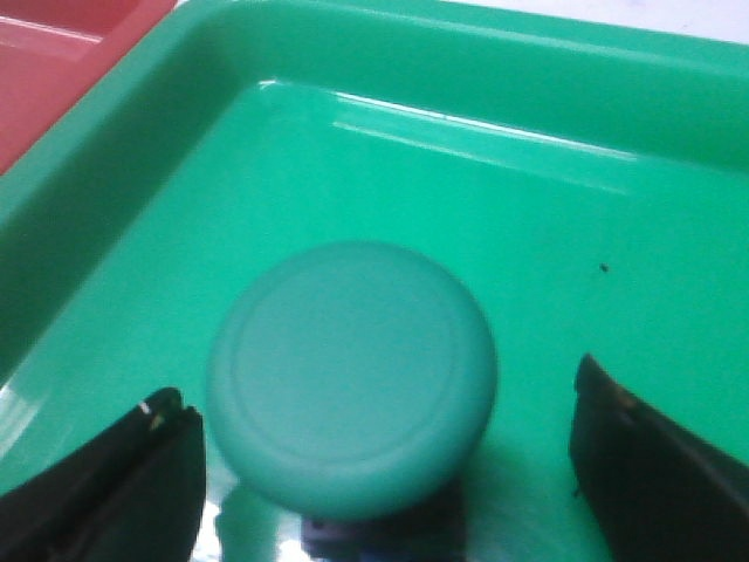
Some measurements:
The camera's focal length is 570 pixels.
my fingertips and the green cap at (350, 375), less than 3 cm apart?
nope
